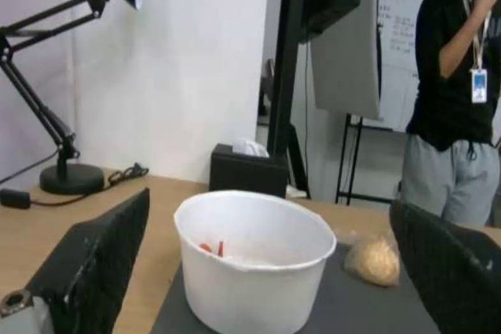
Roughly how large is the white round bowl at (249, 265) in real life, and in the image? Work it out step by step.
Physical size: about 18.3 cm
Endpoints: (180, 238), (316, 291)
Size in pixels = sqrt((316 - 180)^2 + (291 - 238)^2) = 146 px
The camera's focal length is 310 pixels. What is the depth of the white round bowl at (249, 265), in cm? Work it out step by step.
Distance from the camera = focal length * physical size / size in pixels = 310 * 18.3 / 146 = 38.9 cm
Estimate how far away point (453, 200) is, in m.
1.556
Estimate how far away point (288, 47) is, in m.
0.968
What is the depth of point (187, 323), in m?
0.425
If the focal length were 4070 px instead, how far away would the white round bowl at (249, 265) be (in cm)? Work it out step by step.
Distance from the camera = focal length * physical size / size in pixels = 4070 * 18.3 / 146 = 510.1 cm
